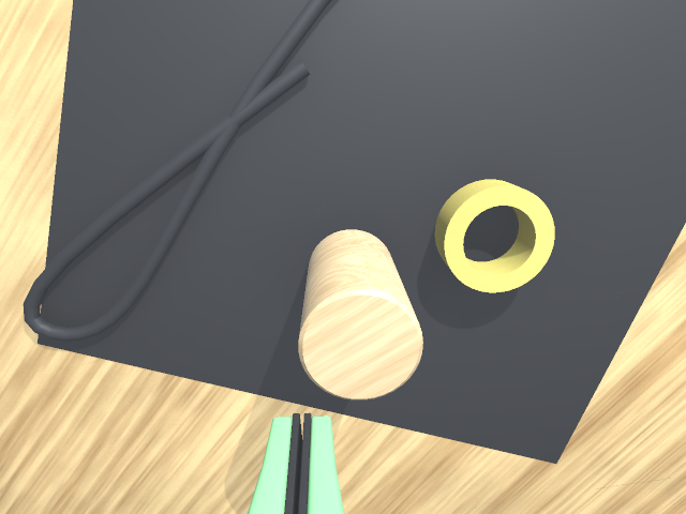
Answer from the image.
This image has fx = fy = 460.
Input: Which is the far one, the surface at (675, 379) or the cylinder at (357, 319)?
[A] the surface at (675, 379)
[B] the cylinder at (357, 319)
Output: [A] the surface at (675, 379)
Input: Let me know the depth of the surface at (372, 216).
[A] 21.5 cm
[B] 36.2 cm
Output: [A] 21.5 cm
Input: Looking from the camera, how much further away is the surface at (256, 467) than the surface at (498, 165)?
[A] 2.4 cm
[B] 1.2 cm
[C] 4.9 cm
Output: [C] 4.9 cm
